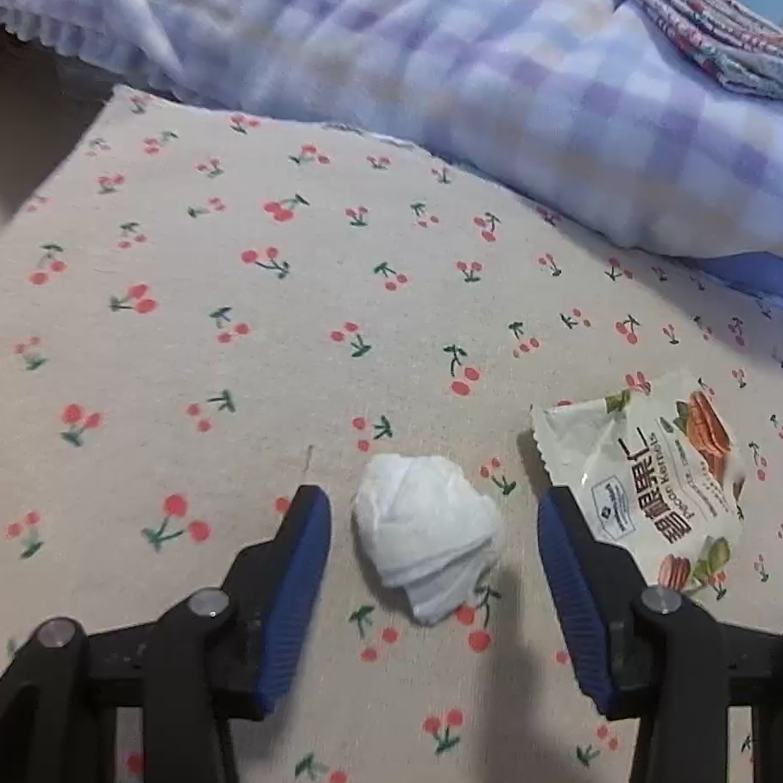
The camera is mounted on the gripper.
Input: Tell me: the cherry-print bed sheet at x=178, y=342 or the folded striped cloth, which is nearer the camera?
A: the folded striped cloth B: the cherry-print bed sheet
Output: B
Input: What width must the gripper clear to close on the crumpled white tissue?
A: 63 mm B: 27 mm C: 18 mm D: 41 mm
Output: D
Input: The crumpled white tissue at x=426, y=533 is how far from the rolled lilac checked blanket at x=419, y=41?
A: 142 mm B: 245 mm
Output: B
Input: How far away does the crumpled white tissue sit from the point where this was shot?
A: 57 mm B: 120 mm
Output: B
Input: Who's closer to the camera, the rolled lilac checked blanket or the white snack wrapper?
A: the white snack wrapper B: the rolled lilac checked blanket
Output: A
